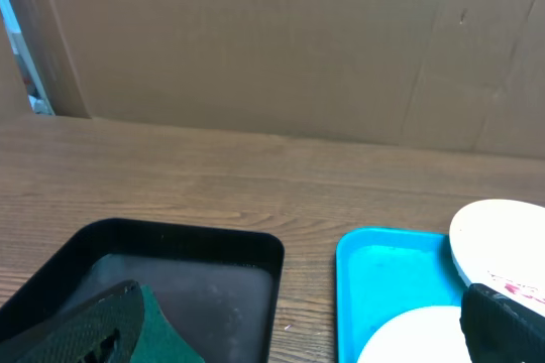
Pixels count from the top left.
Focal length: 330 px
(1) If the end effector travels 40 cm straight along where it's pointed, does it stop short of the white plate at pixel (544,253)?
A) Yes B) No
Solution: B
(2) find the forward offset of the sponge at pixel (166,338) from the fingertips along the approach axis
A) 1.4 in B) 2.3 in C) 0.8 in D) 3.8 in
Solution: D
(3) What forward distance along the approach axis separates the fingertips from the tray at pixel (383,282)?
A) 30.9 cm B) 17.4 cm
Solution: B
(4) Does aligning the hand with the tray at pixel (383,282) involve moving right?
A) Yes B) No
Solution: A
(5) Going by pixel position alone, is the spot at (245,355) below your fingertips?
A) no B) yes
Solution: B
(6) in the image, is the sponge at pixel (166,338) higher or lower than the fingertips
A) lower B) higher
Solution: A
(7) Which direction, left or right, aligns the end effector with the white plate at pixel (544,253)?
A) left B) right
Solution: B
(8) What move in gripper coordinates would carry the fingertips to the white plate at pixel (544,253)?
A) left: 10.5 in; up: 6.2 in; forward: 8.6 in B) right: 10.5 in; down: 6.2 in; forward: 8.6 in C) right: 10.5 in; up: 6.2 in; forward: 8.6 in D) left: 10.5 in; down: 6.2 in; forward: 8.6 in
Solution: B
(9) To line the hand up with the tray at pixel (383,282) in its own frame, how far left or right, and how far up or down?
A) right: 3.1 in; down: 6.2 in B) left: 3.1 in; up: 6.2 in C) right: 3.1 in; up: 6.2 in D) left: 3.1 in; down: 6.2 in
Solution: A
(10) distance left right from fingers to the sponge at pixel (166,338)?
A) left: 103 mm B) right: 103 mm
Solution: A
